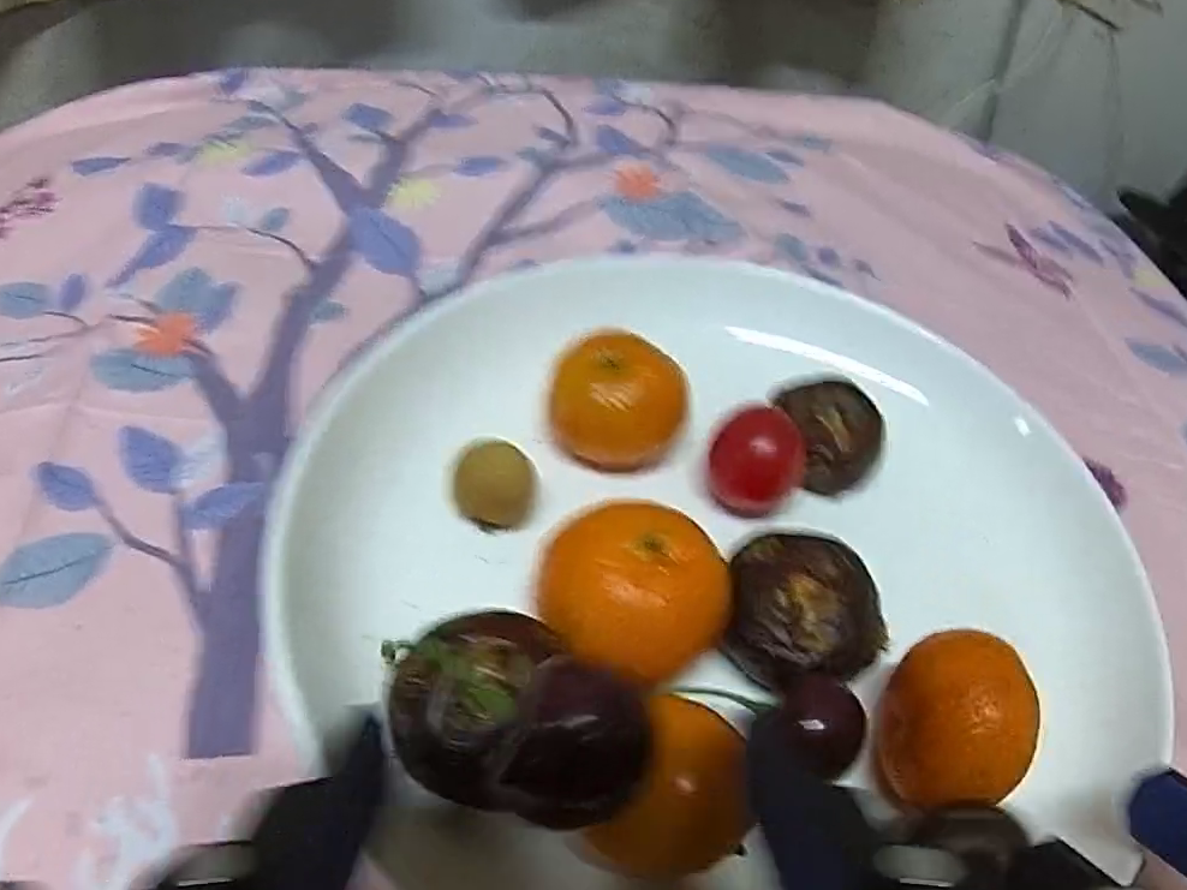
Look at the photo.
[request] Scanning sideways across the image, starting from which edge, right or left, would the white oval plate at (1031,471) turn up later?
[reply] Left
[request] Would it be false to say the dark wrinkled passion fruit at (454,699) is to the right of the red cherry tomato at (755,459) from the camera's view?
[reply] Yes
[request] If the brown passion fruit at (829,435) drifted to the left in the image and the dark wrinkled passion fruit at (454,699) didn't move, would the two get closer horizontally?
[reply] Yes
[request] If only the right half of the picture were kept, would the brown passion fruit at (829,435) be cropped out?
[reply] No
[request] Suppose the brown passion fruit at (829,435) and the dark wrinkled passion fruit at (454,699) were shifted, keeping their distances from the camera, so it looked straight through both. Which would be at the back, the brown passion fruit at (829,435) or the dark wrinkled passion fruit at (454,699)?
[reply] The brown passion fruit
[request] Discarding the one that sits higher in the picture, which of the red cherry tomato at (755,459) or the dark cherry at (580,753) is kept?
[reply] The dark cherry
